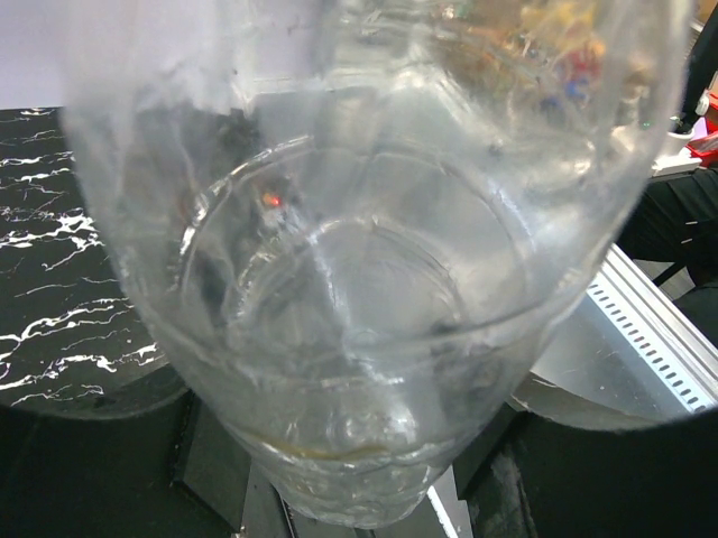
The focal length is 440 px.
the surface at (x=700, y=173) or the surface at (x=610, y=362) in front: surface at (x=610, y=362)
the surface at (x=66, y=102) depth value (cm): 64
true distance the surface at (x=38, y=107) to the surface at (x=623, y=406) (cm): 87
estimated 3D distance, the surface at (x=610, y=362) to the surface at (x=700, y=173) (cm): 59
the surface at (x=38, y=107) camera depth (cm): 63
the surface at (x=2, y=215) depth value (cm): 50
